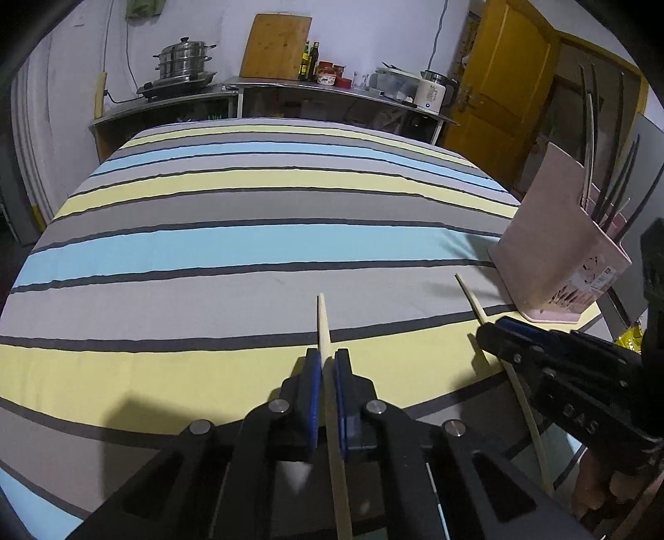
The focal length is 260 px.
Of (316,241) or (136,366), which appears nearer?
(136,366)

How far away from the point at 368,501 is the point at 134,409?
12.2 cm

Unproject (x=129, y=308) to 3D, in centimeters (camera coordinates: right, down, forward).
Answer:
(-12.4, 1.2, 12.3)

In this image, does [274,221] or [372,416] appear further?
[274,221]

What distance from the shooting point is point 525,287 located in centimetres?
18.2

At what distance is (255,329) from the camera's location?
13.4 cm

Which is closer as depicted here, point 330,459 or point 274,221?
point 330,459

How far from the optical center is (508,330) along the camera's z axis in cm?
12.9

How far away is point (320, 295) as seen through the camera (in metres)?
0.157

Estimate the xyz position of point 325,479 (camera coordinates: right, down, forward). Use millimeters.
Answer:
(-1, 85, 91)

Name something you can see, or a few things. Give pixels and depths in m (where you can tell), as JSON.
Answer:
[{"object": "yellow door", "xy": [502, 71]}, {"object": "steamer pot", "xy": [185, 58]}, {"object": "kettle", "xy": [432, 92], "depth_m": 0.901}, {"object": "metal counter", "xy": [277, 82], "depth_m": 0.850}, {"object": "striped tablecloth", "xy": [249, 249], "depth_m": 0.172}, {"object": "wooden cutting board", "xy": [276, 46]}]

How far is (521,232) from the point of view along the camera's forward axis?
18.9cm

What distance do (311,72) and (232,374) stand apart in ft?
5.130

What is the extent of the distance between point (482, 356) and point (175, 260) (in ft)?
0.729

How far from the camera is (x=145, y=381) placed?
0.329ft

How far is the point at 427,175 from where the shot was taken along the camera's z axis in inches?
13.44

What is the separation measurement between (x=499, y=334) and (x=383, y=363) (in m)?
0.079

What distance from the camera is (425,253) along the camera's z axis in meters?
0.205
